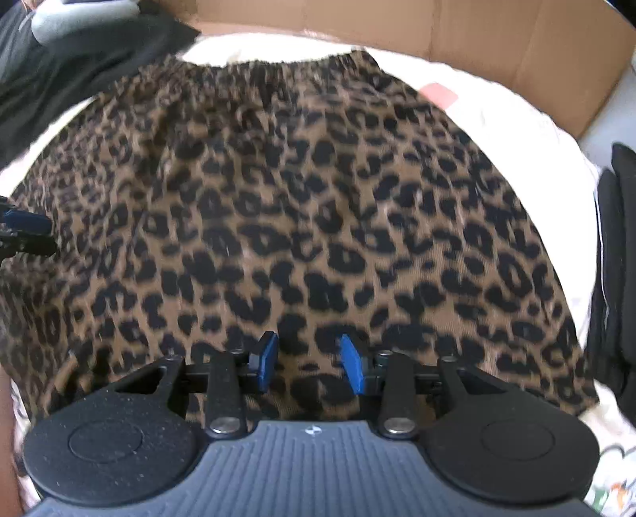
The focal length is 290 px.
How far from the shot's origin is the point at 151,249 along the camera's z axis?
0.16 m

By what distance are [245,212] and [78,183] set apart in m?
0.18

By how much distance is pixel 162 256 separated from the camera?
6.25 inches

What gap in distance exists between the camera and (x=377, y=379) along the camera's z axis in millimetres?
87

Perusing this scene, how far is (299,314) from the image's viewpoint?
150 millimetres

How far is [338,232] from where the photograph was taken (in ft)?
0.56

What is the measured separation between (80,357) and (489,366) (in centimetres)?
23.6

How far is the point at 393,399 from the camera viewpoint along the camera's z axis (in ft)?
0.22

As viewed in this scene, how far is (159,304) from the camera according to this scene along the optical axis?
14.9 centimetres

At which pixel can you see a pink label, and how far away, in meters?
(439, 93), 0.244 meters

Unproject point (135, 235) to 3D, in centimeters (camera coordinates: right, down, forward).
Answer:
(-12.2, -2.3, 16.2)

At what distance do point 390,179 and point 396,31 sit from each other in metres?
0.27

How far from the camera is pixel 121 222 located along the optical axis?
167 mm

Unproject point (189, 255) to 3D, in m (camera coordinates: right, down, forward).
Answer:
(-0.078, -0.009, 0.160)

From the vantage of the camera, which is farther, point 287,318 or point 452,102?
point 452,102

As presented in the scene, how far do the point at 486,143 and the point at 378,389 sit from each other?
24.2 cm

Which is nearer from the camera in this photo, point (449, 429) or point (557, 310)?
point (449, 429)

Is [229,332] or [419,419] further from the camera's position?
[229,332]
